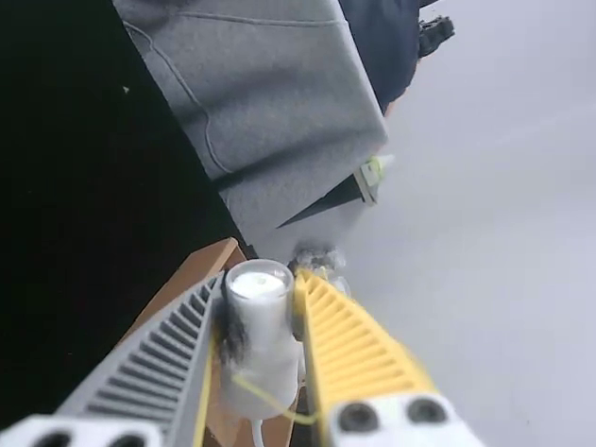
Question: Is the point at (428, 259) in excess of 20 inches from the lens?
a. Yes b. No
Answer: a

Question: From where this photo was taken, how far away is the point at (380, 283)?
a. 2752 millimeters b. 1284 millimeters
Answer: b

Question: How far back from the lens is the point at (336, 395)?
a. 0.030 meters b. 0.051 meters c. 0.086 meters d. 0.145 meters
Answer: c

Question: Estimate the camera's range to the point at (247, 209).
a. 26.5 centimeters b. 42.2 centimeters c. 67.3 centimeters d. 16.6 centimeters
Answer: c

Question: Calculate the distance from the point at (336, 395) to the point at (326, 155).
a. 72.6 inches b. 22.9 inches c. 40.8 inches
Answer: b

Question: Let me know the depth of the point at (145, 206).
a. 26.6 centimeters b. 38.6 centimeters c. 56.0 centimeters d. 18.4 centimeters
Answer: b

